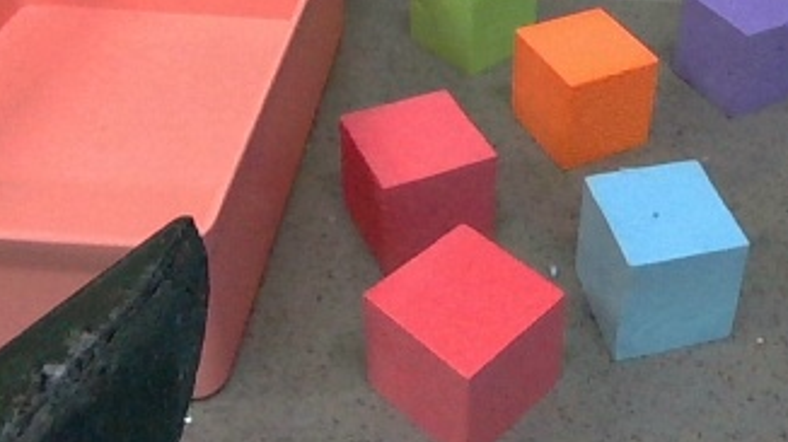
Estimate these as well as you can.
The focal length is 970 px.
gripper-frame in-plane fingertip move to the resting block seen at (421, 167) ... 53 mm to the left, 196 mm down
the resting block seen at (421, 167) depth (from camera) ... 455 mm
